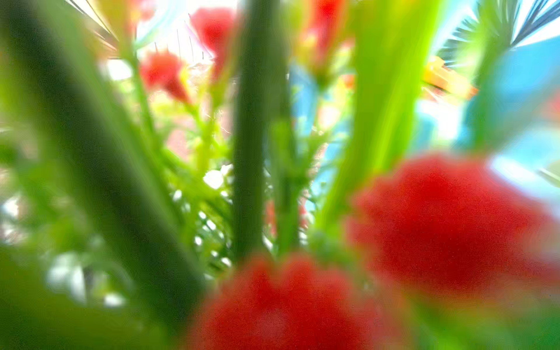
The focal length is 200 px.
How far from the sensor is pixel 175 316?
3.16 inches

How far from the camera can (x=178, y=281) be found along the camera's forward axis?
0.086m

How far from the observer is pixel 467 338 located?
0.082 m

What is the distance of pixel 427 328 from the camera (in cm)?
6.4

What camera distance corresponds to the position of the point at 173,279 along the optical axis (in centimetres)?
8.5

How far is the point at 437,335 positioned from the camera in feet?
0.201

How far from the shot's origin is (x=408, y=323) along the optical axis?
0.073 m

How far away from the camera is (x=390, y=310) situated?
83 millimetres

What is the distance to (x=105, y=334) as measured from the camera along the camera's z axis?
0.066m
